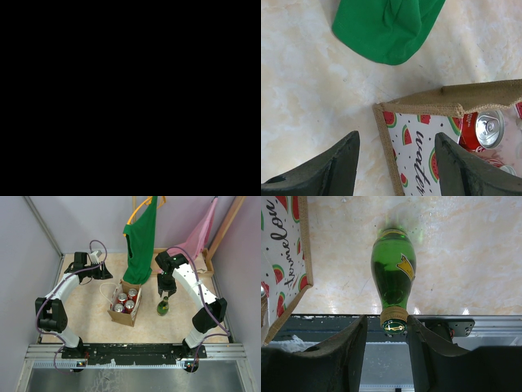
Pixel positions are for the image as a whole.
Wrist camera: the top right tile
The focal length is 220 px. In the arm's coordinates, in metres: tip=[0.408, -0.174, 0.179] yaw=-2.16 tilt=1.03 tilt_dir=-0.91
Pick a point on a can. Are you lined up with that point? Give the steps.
Can: at (489, 127)
Where the gripper would land if lowered vertically: (342, 133)
Offset right in the picture ≈ 0.150 m
Offset up in the picture ≈ 0.006 m
Picture right, in the arm's axes = (cos(yaw), sin(yaw)) = (cos(-2.16), sin(-2.16)) = (-0.556, -0.831)
Picture up, in the arm's axes = (-sin(yaw), cos(yaw)) = (0.831, -0.556)
Move = offset right × picture right + offset up × picture up = 0.150 × (-0.556, -0.831) + 0.006 × (0.831, -0.556) = (-0.078, -0.128) m
Target = tip + move = (0.408, -0.174) + (-0.078, -0.128) = (0.330, -0.302) m
Length of the move = √((-0.078)² + (-0.128)²) = 0.150 m
Lined up (within 0.02 m)? 0.150 ≥ 0.02, so no
